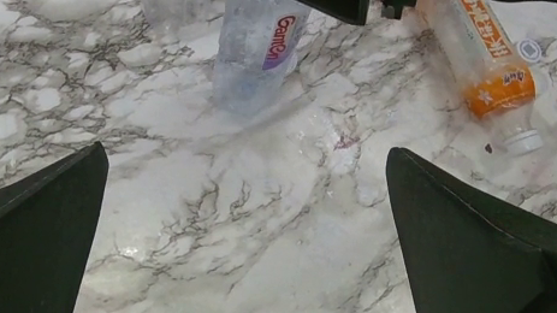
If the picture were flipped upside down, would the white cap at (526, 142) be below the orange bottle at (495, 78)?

No.

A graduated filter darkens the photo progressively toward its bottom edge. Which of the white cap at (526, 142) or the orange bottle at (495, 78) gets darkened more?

The white cap.

